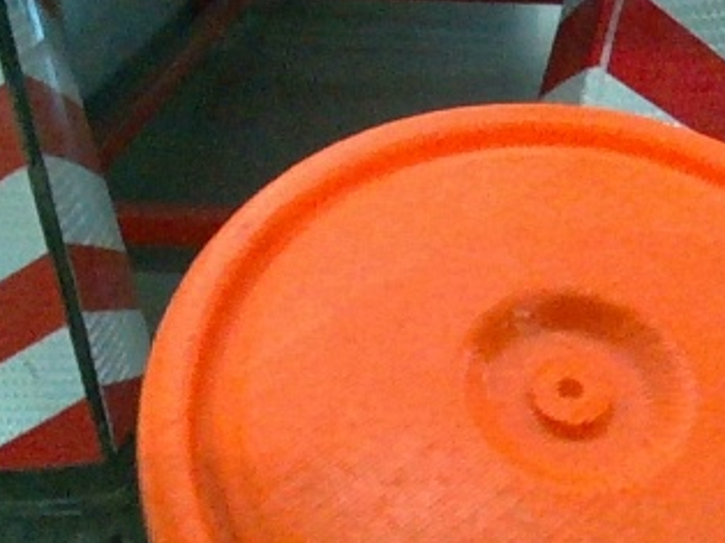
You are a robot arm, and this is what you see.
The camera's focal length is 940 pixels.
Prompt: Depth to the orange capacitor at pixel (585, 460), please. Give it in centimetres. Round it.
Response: 6

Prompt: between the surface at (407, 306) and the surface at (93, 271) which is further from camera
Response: surface at (93, 271)

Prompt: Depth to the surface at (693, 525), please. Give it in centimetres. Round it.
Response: 6

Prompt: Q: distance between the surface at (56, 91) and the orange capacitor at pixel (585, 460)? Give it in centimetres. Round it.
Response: 74

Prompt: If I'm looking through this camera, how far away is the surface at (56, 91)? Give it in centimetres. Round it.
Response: 74

